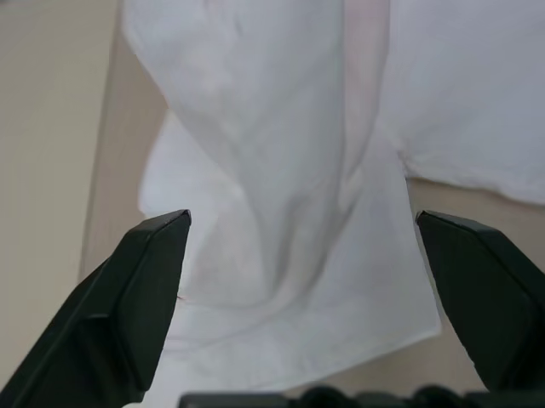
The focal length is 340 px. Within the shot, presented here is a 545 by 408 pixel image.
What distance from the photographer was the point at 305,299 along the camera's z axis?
214 millimetres

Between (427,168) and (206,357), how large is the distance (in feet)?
0.633

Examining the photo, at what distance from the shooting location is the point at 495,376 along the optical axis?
0.228ft

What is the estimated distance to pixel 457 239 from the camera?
0.083 m

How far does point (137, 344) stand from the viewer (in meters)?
0.066

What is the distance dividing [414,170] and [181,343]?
197 millimetres

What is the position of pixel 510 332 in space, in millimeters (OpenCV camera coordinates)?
(47, 26, 65)

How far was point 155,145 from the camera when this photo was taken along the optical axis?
0.954ft

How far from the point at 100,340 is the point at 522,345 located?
0.079 metres

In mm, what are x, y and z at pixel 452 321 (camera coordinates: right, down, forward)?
(46, 31, 85)

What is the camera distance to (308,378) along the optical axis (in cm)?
20.0

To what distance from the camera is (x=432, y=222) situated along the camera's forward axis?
96 mm

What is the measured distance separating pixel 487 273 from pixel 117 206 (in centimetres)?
27.8

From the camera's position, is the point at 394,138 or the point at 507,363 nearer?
the point at 507,363

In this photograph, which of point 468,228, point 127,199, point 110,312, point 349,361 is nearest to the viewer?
point 110,312

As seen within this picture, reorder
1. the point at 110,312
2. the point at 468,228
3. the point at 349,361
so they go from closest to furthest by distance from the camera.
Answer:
the point at 110,312, the point at 468,228, the point at 349,361

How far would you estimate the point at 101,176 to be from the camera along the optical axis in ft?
0.990

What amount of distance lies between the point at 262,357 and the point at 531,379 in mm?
173

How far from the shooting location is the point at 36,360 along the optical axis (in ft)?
0.176

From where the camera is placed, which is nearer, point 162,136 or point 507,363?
point 507,363

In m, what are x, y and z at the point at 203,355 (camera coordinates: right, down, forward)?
(-0.046, 0.104, 0.226)

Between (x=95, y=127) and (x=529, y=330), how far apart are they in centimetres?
35.5
